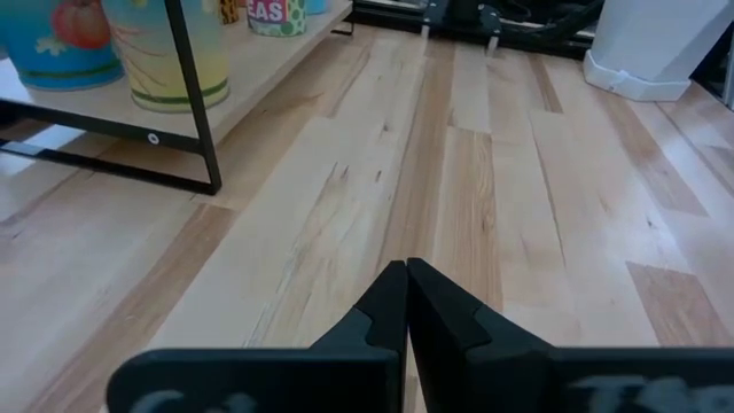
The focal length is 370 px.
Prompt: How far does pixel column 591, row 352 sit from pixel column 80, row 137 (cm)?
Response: approx. 37.5 cm

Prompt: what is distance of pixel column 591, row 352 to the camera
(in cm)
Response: approx. 3.5 cm

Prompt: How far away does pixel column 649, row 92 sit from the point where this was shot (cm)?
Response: approx. 46.1 cm

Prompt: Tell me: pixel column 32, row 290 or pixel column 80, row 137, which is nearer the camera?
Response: pixel column 32, row 290

